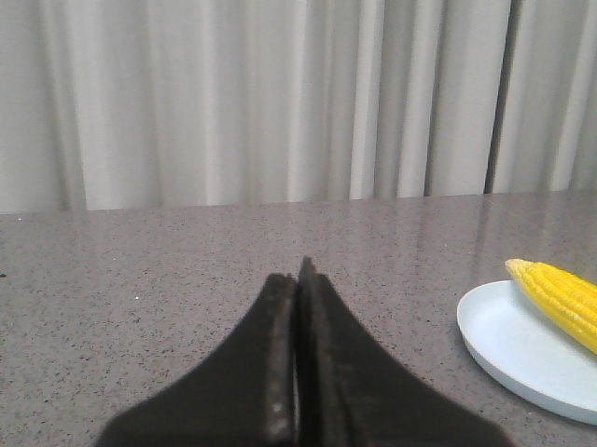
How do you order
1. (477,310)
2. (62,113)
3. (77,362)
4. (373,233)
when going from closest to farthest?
1. (77,362)
2. (477,310)
3. (373,233)
4. (62,113)

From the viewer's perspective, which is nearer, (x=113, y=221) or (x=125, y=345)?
(x=125, y=345)

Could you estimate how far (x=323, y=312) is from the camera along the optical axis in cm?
9.5

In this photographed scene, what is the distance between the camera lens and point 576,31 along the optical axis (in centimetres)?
77.2

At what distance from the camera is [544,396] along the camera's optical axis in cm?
31.5

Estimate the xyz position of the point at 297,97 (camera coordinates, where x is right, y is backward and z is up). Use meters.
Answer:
(-0.004, -0.717, 0.166)

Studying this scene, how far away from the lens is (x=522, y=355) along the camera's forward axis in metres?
0.384

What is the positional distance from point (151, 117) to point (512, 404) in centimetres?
60.4

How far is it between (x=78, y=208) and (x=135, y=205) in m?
0.089

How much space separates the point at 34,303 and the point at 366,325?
32.5 centimetres

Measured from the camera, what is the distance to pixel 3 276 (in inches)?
20.05

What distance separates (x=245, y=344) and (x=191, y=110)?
0.668 m

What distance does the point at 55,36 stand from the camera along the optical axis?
2.147ft

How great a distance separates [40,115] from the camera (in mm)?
680

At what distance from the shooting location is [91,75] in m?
0.654

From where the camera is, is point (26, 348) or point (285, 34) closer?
point (26, 348)

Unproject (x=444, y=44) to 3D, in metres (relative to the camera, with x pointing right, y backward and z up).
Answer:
(0.238, -0.754, 0.260)
